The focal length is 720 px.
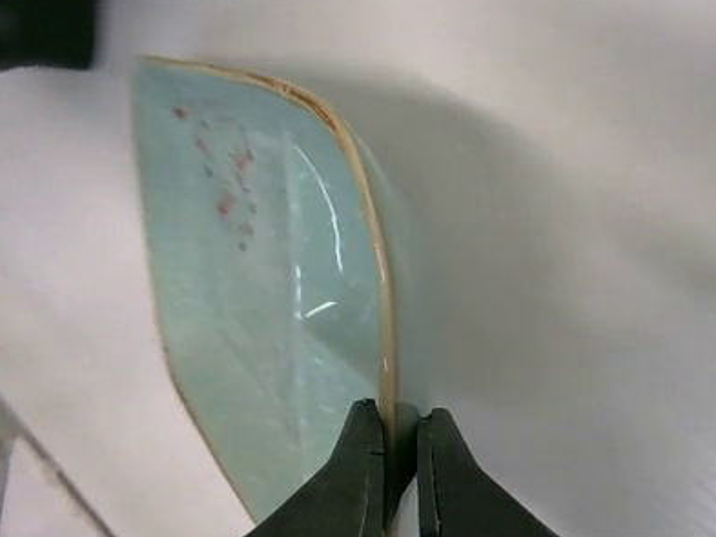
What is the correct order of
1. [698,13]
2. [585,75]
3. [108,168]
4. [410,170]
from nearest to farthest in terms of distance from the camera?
[698,13], [585,75], [410,170], [108,168]

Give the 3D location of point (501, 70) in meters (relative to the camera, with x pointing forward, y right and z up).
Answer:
(0.226, 0.045, 0.062)

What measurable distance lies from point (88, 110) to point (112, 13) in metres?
0.05

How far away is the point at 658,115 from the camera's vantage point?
0.642 ft

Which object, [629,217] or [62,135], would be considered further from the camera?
[62,135]

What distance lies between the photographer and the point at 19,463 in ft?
1.46

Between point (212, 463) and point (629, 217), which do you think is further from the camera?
point (212, 463)

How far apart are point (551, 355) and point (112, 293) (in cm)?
24.2

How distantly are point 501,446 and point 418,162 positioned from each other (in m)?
0.10

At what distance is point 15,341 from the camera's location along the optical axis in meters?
0.45

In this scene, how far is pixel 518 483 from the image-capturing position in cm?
23.3

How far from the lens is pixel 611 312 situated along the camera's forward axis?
0.21m

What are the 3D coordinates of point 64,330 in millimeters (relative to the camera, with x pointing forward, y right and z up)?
(411, -163, -35)

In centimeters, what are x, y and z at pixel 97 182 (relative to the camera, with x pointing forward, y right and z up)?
(37.5, -13.0, 4.2)

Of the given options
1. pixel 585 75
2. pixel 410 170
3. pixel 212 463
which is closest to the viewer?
pixel 585 75

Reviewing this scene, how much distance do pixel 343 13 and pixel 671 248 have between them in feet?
0.47

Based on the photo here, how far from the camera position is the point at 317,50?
0.27 m

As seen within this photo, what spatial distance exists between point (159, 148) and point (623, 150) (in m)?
0.22

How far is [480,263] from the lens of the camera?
0.774ft

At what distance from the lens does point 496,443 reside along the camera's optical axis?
237 millimetres

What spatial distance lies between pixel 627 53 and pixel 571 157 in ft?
0.11

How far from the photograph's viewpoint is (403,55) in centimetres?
24.9

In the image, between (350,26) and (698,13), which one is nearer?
(698,13)
